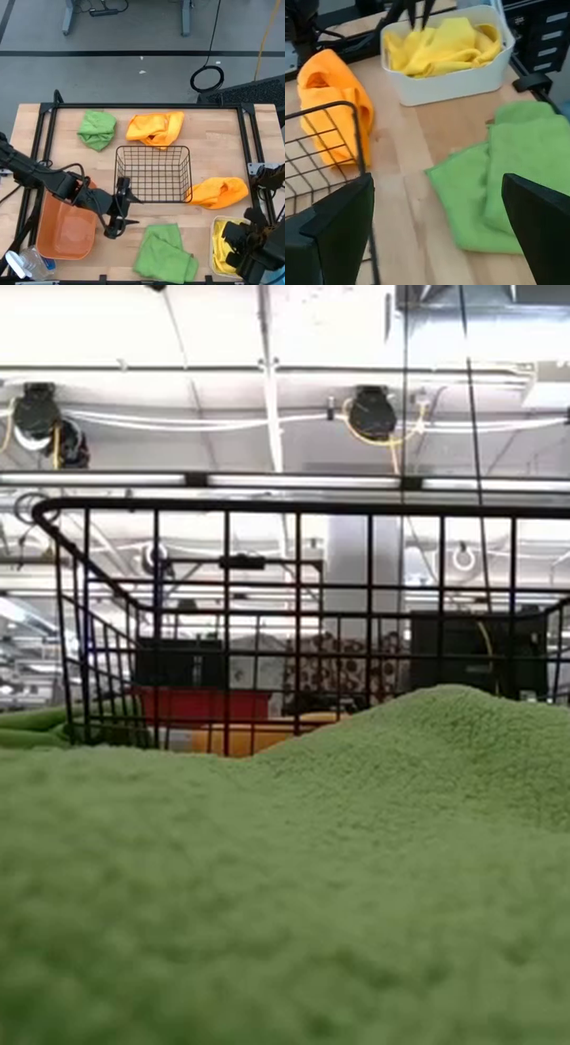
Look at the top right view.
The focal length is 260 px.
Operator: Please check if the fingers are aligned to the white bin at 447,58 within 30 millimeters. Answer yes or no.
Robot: No
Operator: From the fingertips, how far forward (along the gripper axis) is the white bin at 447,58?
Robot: 0.318 meters
